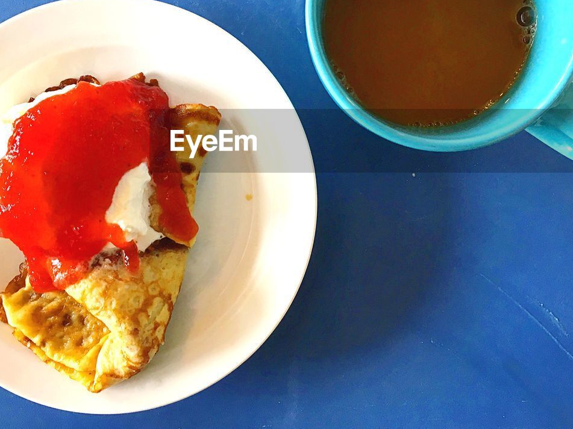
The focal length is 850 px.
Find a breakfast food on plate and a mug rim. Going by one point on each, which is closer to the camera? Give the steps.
Breakfast food on plate: pixel (91, 219), depth ≈ 33.2 cm
Mug rim: pixel (397, 129), depth ≈ 30.1 cm
Compare the depths: 30.1 < 33.2
Closer: mug rim
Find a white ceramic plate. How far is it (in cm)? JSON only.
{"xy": [229, 224], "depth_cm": 36.4}
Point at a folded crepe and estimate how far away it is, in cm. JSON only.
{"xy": [111, 292], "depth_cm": 34.3}
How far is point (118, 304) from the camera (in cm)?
34.3
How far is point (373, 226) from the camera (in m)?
0.378
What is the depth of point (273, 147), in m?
0.357
